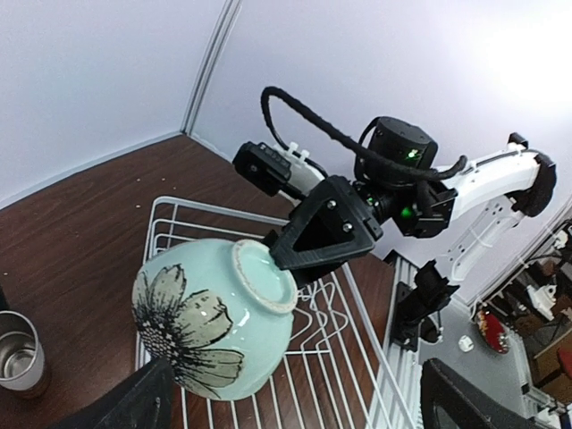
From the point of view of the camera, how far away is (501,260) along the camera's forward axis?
2.273 feet

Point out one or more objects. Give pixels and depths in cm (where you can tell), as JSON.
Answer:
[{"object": "rack", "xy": [357, 358]}, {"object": "flower-painted bowl", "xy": [206, 332], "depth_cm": 14.6}]

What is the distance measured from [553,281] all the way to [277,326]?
56.08 inches

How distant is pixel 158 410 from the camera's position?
0.080 meters

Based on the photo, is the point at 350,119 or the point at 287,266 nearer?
the point at 287,266

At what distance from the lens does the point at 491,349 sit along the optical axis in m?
0.659

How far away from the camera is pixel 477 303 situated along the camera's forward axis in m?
0.750

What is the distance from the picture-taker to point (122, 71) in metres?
0.503

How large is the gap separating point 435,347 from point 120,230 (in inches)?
26.91

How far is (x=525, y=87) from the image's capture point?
0.501 meters

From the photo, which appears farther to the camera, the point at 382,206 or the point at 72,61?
the point at 72,61

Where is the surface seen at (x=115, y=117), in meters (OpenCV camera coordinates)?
(-0.399, -0.237, 0.566)

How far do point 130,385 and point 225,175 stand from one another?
69.7 cm

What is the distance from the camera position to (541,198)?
0.369 meters

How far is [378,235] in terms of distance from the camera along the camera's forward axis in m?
0.242

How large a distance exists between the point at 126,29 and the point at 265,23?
357 millimetres

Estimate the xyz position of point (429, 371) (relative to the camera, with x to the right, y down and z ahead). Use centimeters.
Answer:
(4.5, 4.9, 8.6)

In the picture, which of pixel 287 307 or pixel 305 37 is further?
pixel 305 37
